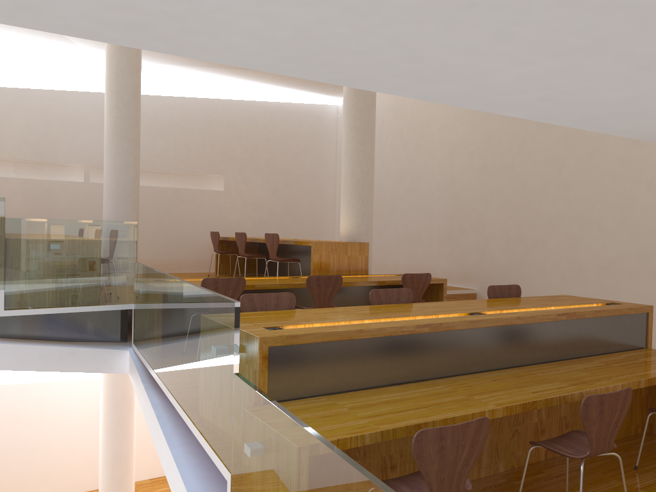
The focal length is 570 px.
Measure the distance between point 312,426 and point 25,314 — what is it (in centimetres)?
354

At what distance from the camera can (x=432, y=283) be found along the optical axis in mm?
6235

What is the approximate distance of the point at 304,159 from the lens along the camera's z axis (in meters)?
10.4

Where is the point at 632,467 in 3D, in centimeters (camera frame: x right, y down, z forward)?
(187, 136, 349)

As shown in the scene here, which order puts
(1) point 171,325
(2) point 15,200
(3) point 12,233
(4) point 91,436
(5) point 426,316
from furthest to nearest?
(4) point 91,436, (2) point 15,200, (3) point 12,233, (1) point 171,325, (5) point 426,316

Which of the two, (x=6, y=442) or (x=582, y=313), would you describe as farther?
(x=6, y=442)

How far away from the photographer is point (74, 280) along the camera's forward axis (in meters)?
5.04

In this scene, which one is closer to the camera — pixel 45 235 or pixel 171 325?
pixel 171 325

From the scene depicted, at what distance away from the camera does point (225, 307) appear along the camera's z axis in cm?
265

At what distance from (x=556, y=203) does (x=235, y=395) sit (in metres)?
5.24

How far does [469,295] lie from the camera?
7578 mm

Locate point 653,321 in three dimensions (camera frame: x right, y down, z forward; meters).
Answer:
(3.22, 0.74, 5.62)

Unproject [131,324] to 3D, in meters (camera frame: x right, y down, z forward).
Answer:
(-2.17, 0.86, 6.25)

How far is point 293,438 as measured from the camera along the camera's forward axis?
1.91m

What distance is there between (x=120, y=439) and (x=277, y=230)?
14.6ft

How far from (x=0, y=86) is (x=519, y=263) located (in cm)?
739

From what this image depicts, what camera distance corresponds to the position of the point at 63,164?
8.53 m

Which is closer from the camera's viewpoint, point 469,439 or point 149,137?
point 469,439

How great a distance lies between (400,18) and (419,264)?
840cm

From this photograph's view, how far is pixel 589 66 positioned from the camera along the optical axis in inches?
19.6

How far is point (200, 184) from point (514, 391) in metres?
7.61

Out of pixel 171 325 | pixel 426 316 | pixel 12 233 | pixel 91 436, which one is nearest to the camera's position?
pixel 426 316

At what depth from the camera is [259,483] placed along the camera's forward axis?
2207 millimetres
